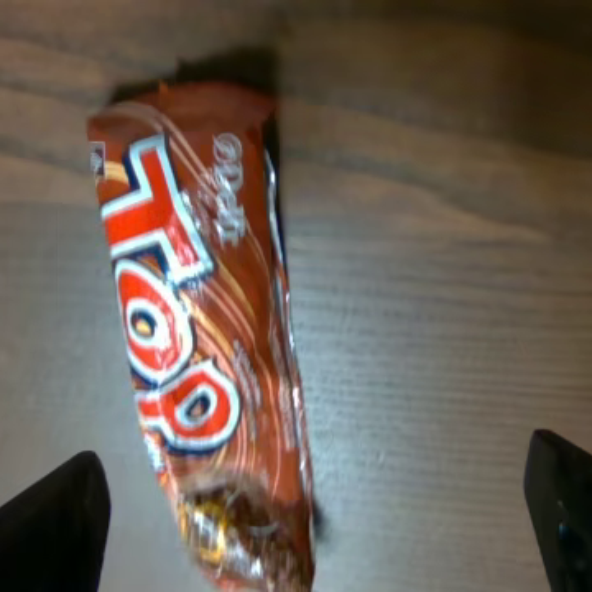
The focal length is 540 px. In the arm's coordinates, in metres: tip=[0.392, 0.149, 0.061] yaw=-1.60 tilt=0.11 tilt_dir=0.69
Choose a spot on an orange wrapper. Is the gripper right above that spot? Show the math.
Orange wrapper: at (180, 155)
Spot straight below the gripper: (318, 330)
Error right in the image ≈ -0.031 m
Error up in the image ≈ 0.053 m
Image right, in the arm's axes = (cos(yaw), sin(yaw)) = (cos(-1.60), sin(-1.60)) = (-0.029, -1.000)
Image up, in the arm's axes = (-sin(yaw), cos(yaw)) = (1.000, -0.029)
Move = error right · image right + error up · image up = -0.031 · (-0.029, -1.000) + 0.053 · (1.000, -0.029) = (0.054, 0.029) m
Target = tip + move = (0.392, 0.149) + (0.054, 0.029) = (0.446, 0.178) m
Length of the move = √(0.054² + 0.029²) = 0.061 m
Lined up (within 0.02 m)? 0.061 ≥ 0.02, so no
